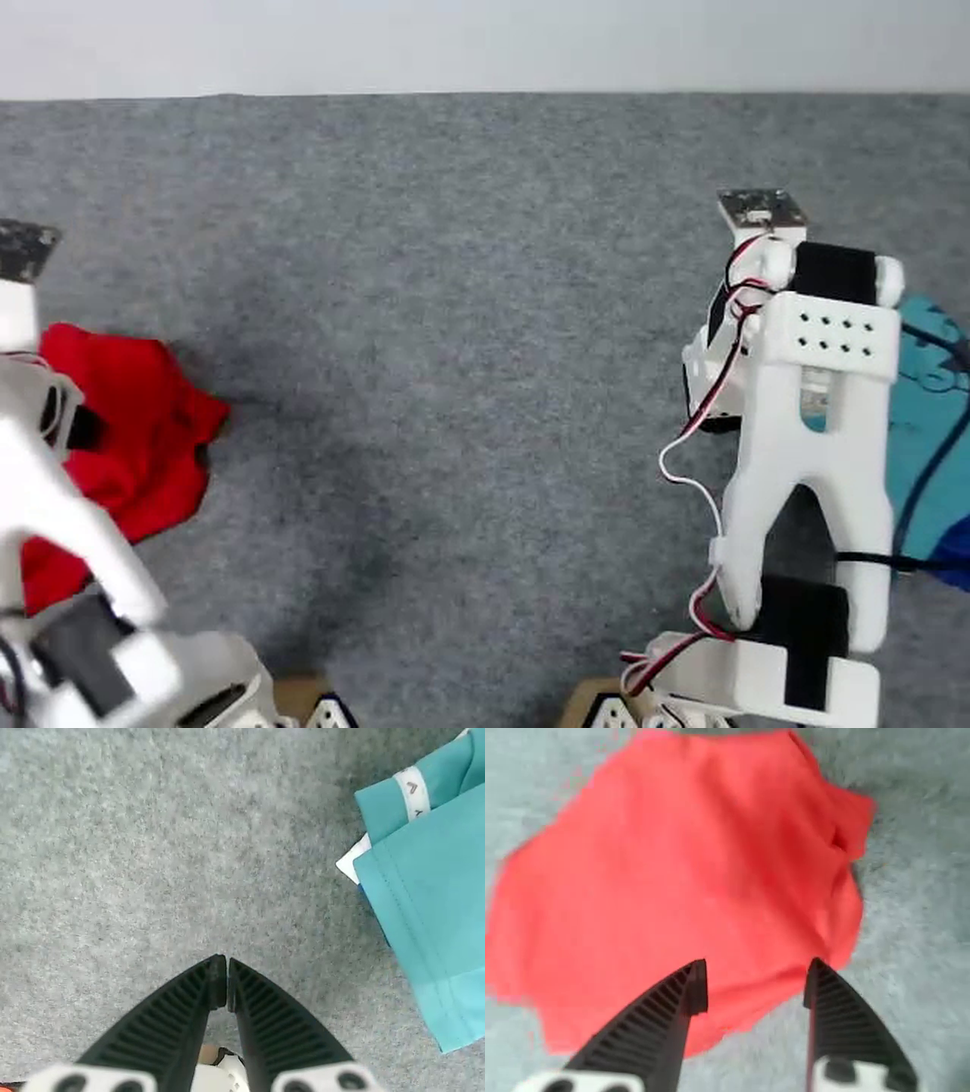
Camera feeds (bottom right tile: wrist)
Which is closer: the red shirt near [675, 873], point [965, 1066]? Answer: The red shirt near [675, 873]
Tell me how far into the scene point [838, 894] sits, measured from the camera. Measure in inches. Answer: 6.9 in
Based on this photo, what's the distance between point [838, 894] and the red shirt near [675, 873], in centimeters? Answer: 8.3 cm
